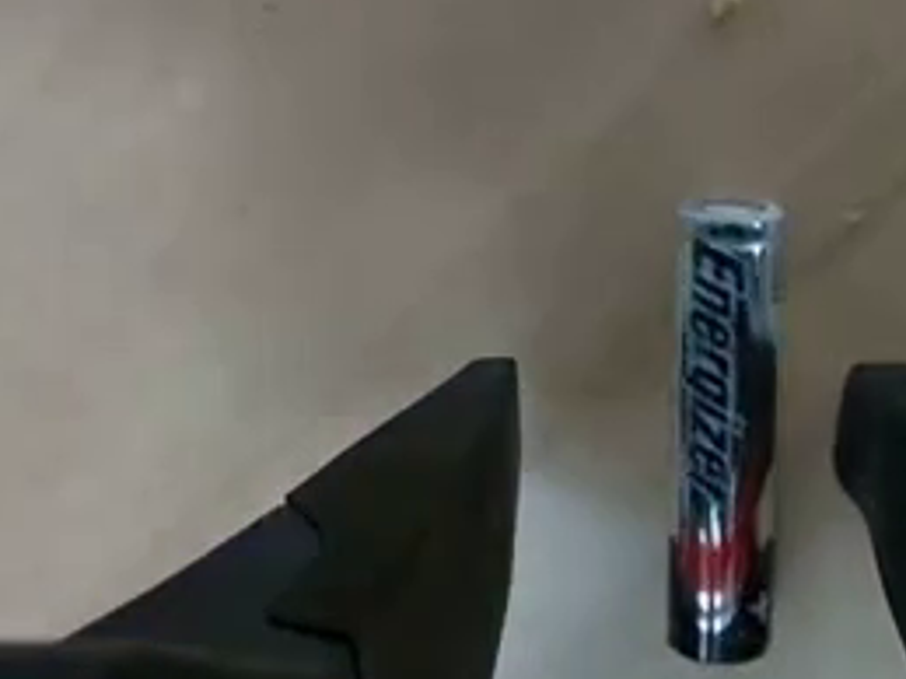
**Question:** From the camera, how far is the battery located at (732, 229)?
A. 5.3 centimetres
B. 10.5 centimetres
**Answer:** B. 10.5 centimetres

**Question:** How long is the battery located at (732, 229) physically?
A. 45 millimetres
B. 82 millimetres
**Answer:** A. 45 millimetres

